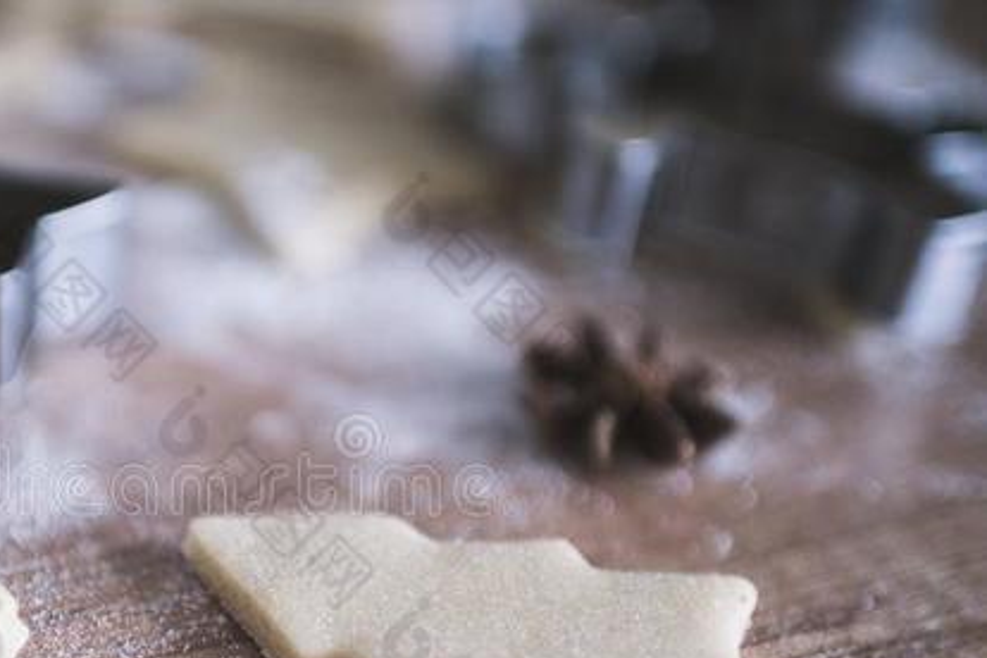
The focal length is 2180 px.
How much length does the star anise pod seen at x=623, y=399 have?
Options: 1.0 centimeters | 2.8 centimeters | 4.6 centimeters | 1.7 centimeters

2.8 centimeters

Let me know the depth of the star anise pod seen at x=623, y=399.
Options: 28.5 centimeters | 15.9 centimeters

28.5 centimeters

